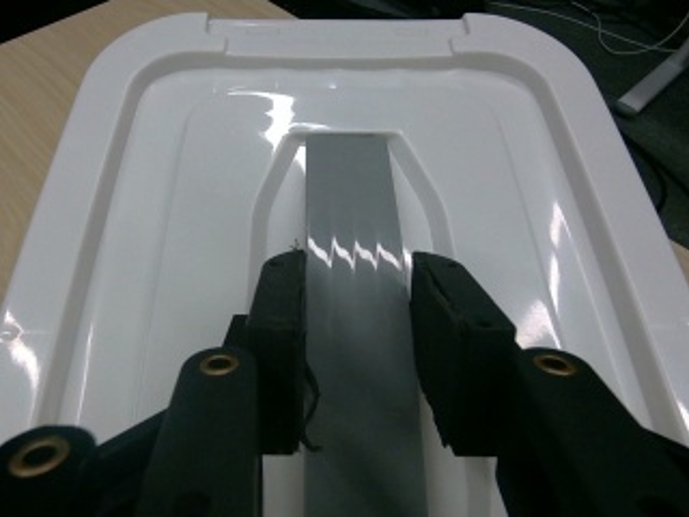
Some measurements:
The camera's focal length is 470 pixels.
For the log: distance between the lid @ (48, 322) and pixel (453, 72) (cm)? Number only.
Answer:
15.5
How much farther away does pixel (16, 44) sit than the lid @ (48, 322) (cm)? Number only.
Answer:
33.4
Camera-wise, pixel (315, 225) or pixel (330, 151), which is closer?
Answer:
pixel (315, 225)
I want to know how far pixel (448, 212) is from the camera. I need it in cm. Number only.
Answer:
14.3
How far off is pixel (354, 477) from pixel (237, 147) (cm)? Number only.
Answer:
10.6
